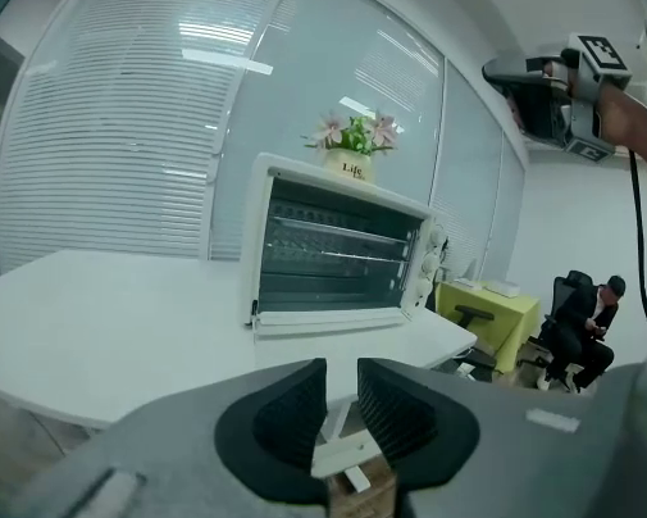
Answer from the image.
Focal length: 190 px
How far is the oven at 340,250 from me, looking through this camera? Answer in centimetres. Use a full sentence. Relative to the camera, the oven at 340,250 sits at a depth of 37.0 cm.
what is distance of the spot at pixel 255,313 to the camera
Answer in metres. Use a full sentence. Relative to the camera, the spot at pixel 255,313 sits at a depth of 0.298 m.
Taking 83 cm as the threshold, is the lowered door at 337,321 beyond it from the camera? No.
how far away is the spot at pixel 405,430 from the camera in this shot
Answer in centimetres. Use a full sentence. The spot at pixel 405,430 lies at roughly 5.9 cm from the camera.
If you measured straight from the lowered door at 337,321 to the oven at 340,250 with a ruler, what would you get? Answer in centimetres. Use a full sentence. The lowered door at 337,321 and the oven at 340,250 are 13.3 cm apart.
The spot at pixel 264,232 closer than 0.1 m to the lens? No.
